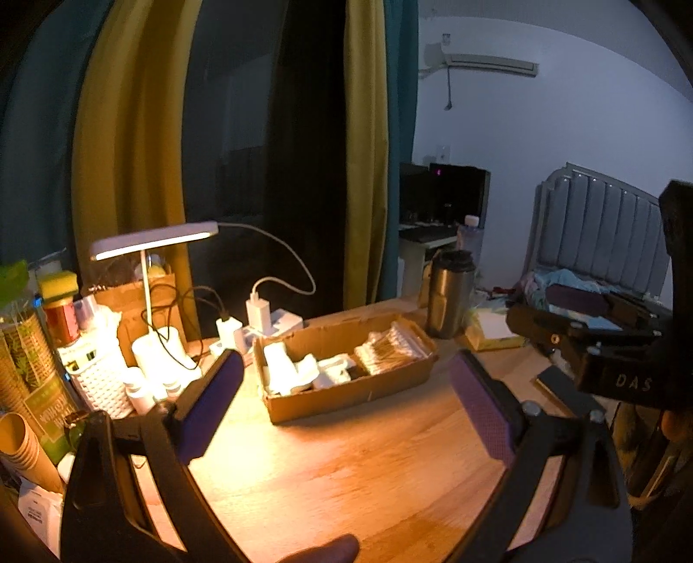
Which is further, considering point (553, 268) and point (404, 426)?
point (553, 268)

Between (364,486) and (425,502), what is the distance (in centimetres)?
7.5

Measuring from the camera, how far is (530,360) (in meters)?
0.421

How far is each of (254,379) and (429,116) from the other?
7.357 ft

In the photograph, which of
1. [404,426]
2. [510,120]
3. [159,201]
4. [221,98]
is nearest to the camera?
[404,426]

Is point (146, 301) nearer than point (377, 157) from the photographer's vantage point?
Yes

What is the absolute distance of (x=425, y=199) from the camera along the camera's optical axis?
1737 mm

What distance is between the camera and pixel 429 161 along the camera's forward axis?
1937mm

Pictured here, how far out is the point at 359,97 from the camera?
82.6 cm

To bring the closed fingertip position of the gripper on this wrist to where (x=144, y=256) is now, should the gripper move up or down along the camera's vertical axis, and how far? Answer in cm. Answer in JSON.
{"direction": "up", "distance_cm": 6.8}

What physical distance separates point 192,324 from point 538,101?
251.6 centimetres

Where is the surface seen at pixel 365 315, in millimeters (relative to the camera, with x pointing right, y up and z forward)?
(49, -81, 606)

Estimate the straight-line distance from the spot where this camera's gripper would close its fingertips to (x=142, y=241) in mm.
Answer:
218

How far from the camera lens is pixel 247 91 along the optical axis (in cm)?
71.6

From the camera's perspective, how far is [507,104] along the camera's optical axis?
1446 mm

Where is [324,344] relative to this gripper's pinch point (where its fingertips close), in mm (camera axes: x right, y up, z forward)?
(-33, -74, 309)

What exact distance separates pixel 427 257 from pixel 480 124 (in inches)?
51.71

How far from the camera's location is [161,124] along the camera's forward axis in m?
0.352

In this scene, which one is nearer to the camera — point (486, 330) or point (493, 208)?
point (486, 330)

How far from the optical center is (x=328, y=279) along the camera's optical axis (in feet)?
3.866

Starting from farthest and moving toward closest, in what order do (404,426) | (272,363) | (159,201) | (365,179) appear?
(365,179) > (159,201) > (272,363) > (404,426)

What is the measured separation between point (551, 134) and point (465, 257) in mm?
1947

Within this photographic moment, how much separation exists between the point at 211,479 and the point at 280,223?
88.8cm

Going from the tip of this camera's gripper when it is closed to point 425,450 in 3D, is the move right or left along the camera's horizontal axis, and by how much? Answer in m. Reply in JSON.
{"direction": "right", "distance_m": 0.105}

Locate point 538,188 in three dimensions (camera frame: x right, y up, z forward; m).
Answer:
(1.503, 0.713, 1.558)

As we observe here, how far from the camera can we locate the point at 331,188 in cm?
105.5

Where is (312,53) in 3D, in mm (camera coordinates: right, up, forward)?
(-136, 990, 835)
